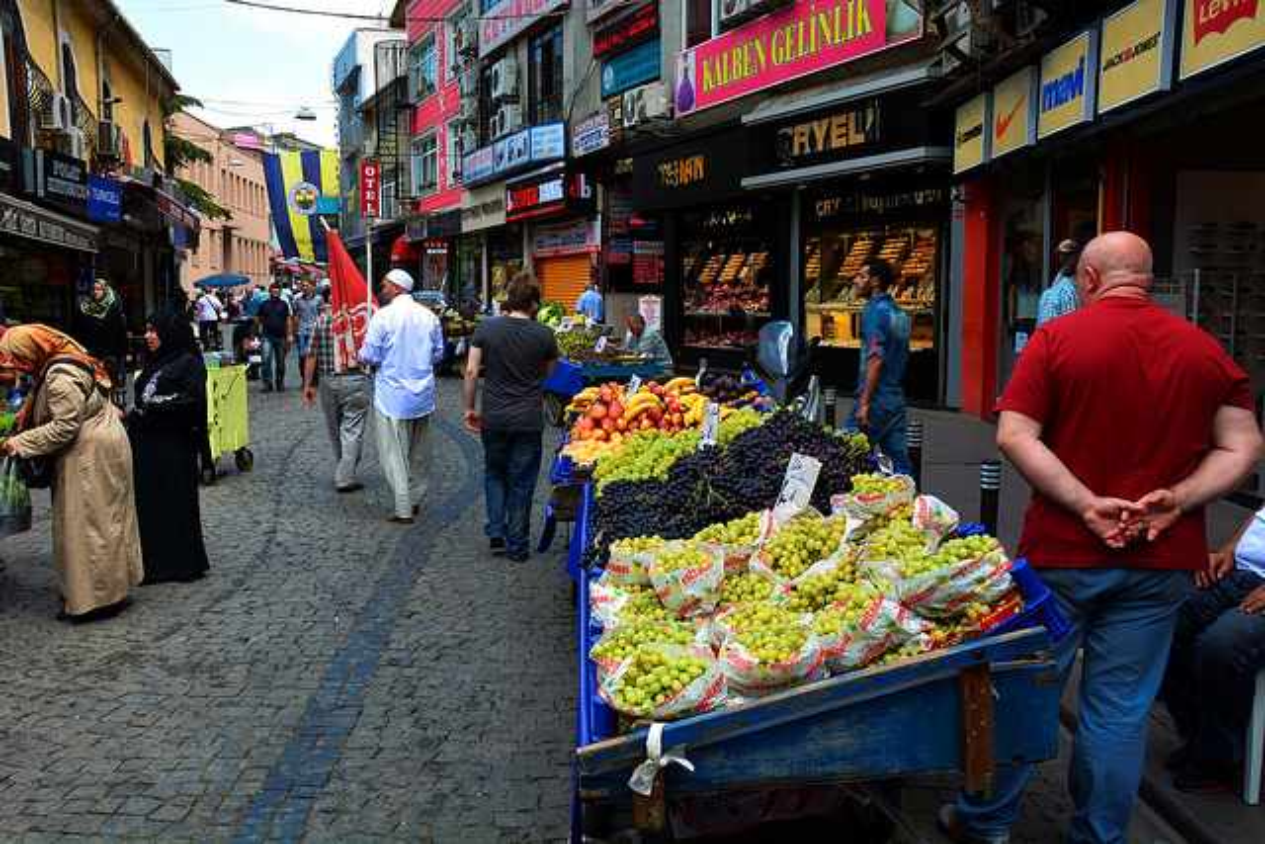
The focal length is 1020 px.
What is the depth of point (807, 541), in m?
3.873
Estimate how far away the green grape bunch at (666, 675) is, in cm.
290.6
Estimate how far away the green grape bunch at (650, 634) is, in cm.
319.0
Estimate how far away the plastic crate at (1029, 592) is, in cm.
317.6
